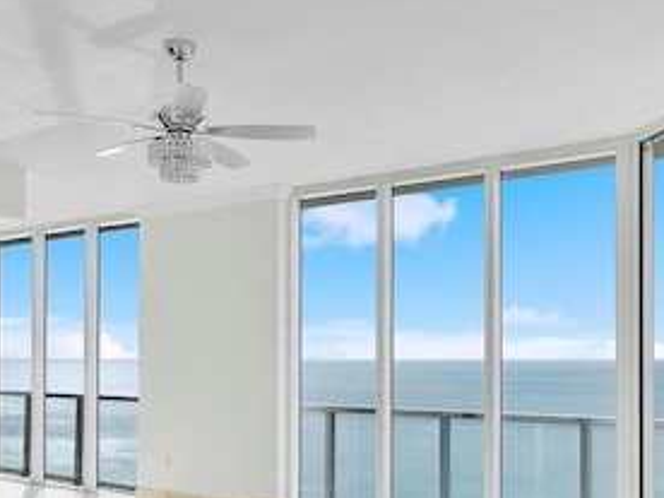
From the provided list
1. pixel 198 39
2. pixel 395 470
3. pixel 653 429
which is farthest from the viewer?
pixel 395 470

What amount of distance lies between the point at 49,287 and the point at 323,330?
3528 mm

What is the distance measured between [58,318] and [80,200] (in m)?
1.67

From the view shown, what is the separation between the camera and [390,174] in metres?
6.17

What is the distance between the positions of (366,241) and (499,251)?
1160 millimetres

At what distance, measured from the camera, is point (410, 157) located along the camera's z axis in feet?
18.8

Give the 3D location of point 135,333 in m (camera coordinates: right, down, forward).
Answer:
(-1.95, 0.87, 7.59)

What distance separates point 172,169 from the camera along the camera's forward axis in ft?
12.5

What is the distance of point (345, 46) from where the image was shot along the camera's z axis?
12.3 feet

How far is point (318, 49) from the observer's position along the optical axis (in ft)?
12.3

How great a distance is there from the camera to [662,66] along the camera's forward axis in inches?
157

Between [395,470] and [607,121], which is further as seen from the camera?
[395,470]

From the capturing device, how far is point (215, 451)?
6.68 metres

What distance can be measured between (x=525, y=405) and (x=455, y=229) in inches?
56.1

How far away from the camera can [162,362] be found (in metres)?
7.12

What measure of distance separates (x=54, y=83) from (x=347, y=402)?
3.38 metres

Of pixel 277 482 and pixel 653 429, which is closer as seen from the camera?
pixel 653 429

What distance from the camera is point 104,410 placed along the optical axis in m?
7.74

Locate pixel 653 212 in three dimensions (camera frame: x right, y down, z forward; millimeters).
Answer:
(2053, -204, 4999)

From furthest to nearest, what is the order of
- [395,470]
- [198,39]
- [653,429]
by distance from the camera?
[395,470]
[653,429]
[198,39]

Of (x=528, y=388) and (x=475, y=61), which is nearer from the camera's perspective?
(x=475, y=61)

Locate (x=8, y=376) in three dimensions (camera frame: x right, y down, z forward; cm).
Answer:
(-359, 144, 837)

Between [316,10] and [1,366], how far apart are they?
21.9ft
